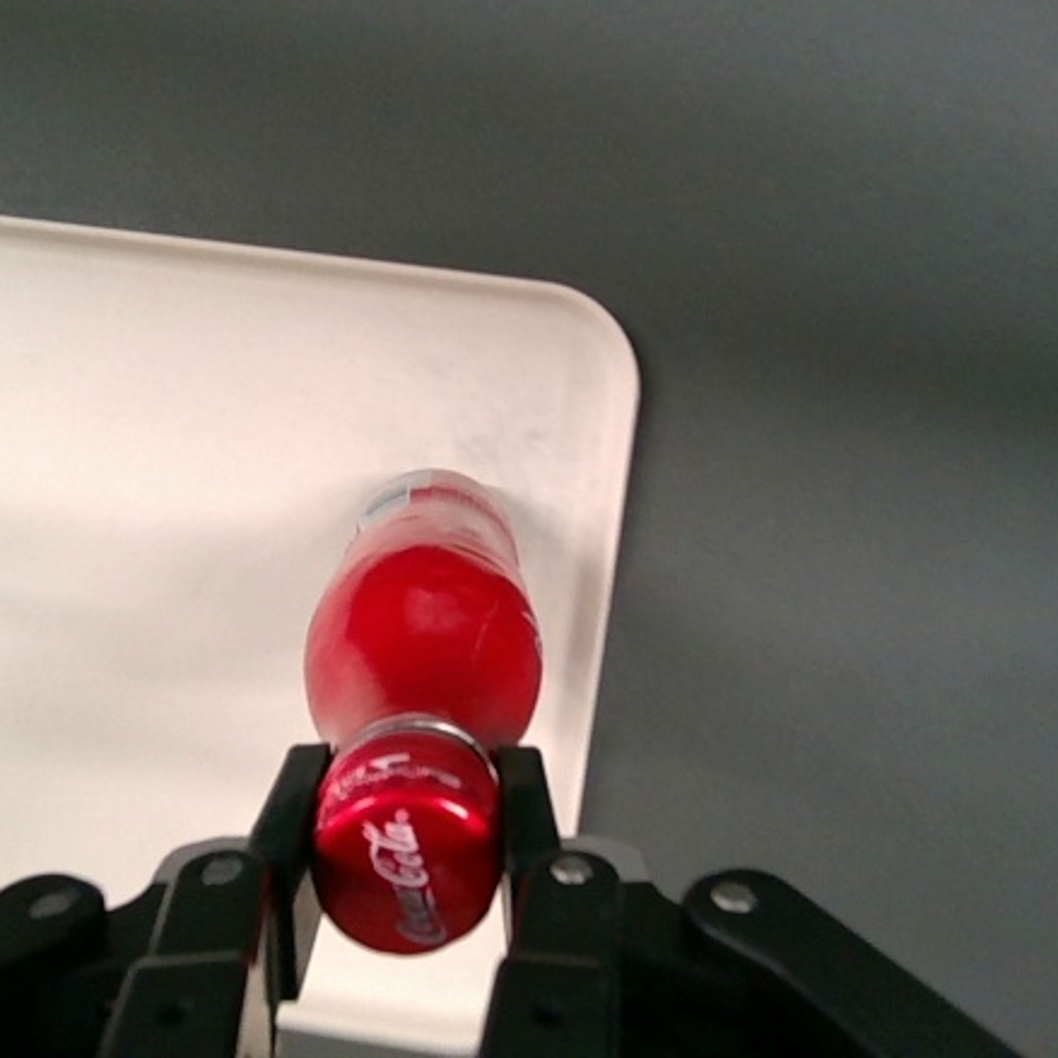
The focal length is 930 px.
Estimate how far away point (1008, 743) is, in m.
0.32
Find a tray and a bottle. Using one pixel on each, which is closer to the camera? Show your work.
Tray: pixel (25, 480), depth ≈ 33.0 cm
Bottle: pixel (420, 637), depth ≈ 17.0 cm
Comparison: 17.0 < 33.0
Answer: bottle
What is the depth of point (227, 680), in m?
0.33
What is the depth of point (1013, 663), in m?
0.32
